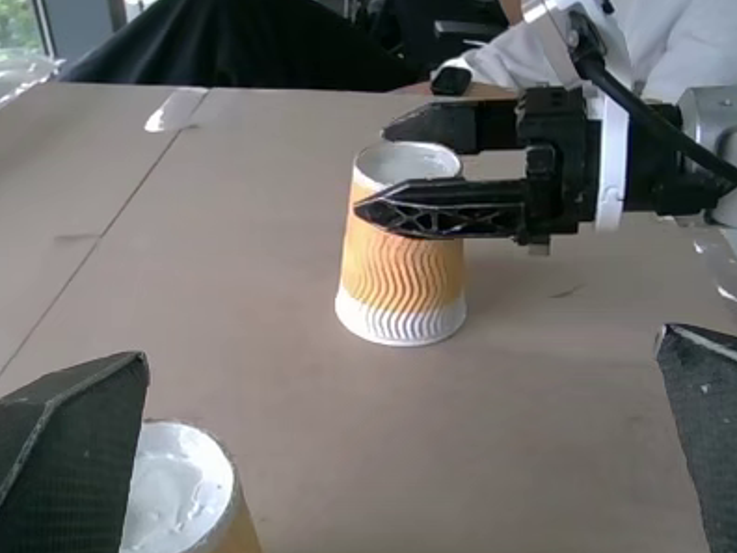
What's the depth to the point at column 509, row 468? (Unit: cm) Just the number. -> 31.4
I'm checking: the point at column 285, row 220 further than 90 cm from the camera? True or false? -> false
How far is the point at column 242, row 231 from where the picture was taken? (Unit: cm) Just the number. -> 48.2
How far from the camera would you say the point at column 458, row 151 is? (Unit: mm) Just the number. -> 377
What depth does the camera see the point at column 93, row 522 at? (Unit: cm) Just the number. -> 7.7
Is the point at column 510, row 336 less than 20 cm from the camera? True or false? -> false
